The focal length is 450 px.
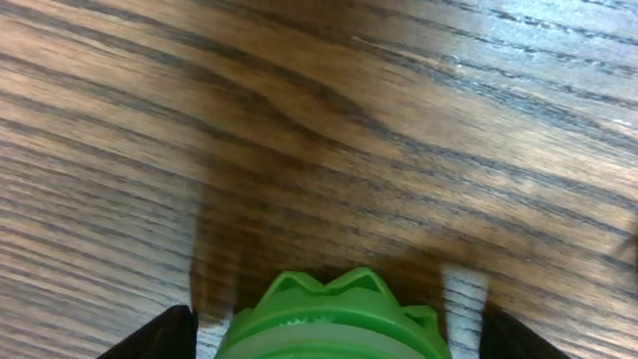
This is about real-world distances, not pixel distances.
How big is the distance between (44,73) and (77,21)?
13mm

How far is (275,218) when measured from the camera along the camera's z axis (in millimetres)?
91

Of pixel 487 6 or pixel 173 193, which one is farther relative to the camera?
pixel 173 193

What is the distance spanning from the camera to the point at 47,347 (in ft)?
0.36

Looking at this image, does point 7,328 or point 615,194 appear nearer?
point 615,194

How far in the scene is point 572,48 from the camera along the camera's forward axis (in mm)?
72

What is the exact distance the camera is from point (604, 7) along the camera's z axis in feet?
0.23

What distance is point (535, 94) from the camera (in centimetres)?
7.5

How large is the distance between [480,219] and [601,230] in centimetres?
2.3

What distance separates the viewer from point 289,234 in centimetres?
9.2

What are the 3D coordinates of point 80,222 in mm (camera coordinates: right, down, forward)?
(-50, 9, 97)

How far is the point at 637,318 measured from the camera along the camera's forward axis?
0.291 ft

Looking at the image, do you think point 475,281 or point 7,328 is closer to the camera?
point 475,281

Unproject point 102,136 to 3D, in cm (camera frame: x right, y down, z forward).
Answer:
(-4.2, -0.8, 8.9)

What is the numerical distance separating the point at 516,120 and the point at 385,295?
42 millimetres

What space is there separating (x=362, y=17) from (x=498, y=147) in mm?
34

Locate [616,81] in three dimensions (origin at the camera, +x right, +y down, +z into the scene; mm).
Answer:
(51, -17, 73)

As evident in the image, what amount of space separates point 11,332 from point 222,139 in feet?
0.25

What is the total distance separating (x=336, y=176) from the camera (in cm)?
8.6

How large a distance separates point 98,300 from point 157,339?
0.108 feet

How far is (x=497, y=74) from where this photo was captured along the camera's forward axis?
7.5 centimetres
